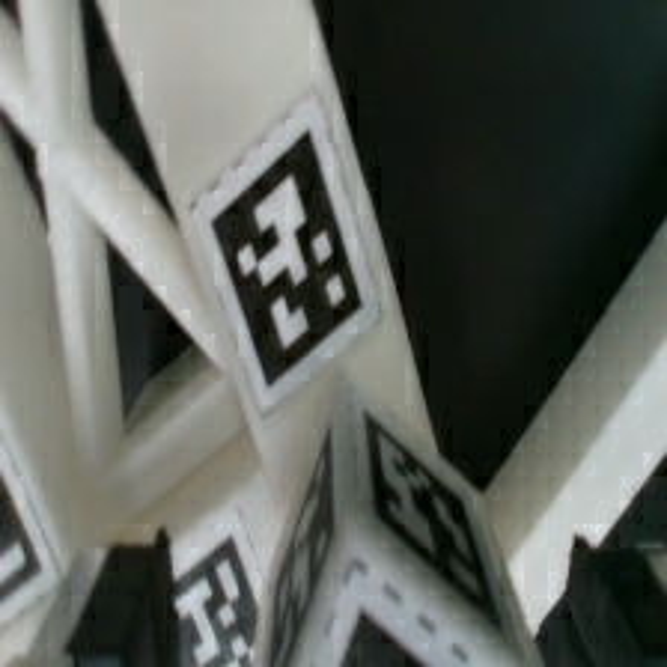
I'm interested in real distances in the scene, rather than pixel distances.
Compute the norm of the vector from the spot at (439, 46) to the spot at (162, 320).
Going straight from the spot at (439, 46) to the spot at (162, 320) covers 0.121 m.
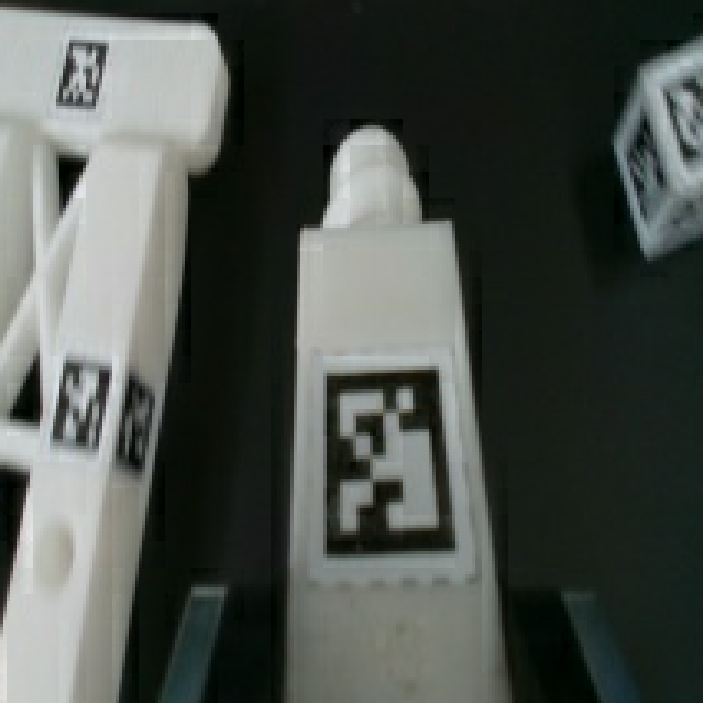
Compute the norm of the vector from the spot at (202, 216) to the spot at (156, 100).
Going straight from the spot at (202, 216) to the spot at (156, 100) covers 0.032 m.
